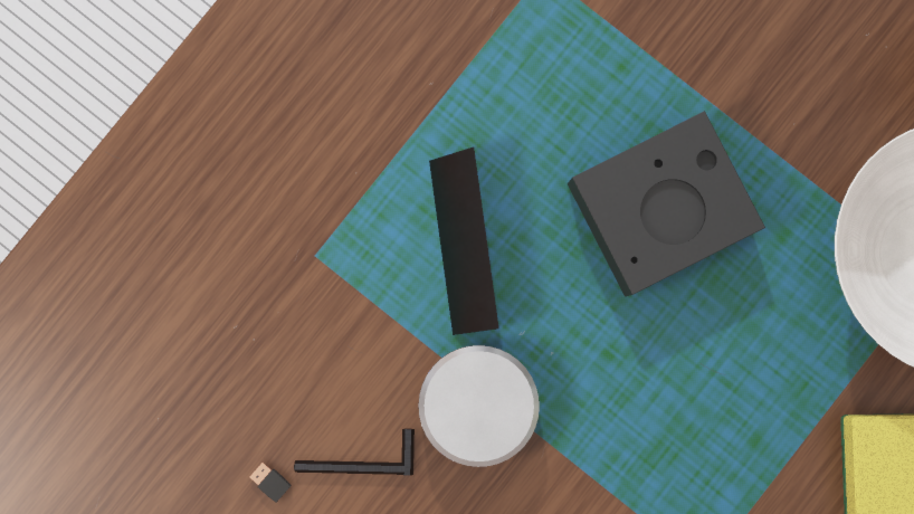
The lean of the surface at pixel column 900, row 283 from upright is 89°.
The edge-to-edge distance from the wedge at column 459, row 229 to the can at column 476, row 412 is 0.9 cm.
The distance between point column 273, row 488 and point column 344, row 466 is 5.4 cm.
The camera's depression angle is 86°.
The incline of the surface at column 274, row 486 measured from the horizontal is 0°.
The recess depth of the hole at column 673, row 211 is 0.5 cm.
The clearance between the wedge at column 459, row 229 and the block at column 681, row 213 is 6.6 cm.
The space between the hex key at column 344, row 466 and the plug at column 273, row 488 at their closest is 0.9 cm.
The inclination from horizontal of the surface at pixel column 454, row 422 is 0°.
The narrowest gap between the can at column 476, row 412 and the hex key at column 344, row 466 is 0.7 cm.
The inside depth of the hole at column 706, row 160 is 0.7 cm.
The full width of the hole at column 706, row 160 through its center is 1.5 cm.
